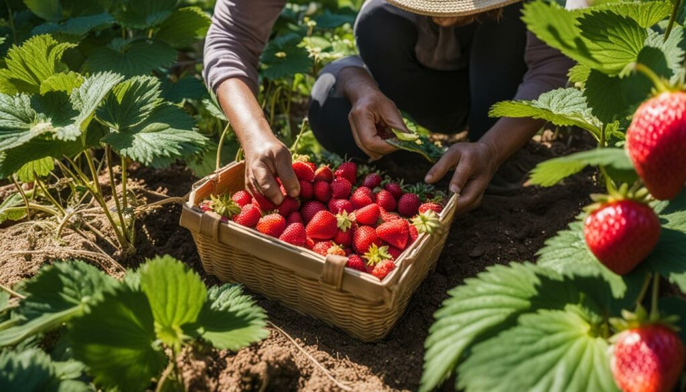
Width of the strawberry with green calyx near (622, 229) please. Answer in a sentence.

I'd put it at 4.4 cm.

From this vantage point, how far off is the green leaf near (553, 109)? Tell me briefly.

Roughly 68.8 cm from the viewpoint.

How much length does the green leaf near (553, 109) have? Tell me briefly.

About 7.9 cm, I think.

